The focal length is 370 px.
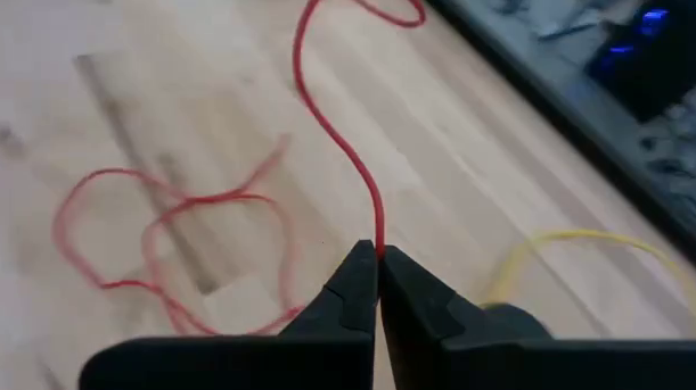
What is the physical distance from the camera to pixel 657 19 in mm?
1788

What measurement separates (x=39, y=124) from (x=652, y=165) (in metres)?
2.240

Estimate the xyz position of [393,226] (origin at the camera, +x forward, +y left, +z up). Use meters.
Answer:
(0.256, -0.031, -0.022)

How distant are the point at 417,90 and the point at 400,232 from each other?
154mm

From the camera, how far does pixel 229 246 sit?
0.215 metres

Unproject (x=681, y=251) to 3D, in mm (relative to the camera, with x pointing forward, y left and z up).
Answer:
(328, -297, -51)

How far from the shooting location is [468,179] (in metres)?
0.302

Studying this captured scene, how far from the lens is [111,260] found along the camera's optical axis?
19.2 centimetres

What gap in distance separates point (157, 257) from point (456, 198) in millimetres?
210

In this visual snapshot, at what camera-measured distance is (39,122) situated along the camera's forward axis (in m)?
0.220

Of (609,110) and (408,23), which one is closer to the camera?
(408,23)

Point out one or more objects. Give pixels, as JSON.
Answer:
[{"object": "thin red cord", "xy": [302, 83]}]

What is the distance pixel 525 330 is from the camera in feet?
0.666

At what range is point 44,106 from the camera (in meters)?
0.226

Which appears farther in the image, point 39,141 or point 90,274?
point 39,141

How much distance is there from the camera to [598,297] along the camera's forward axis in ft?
0.908

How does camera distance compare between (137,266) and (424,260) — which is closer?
(137,266)

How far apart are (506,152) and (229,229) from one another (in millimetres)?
250
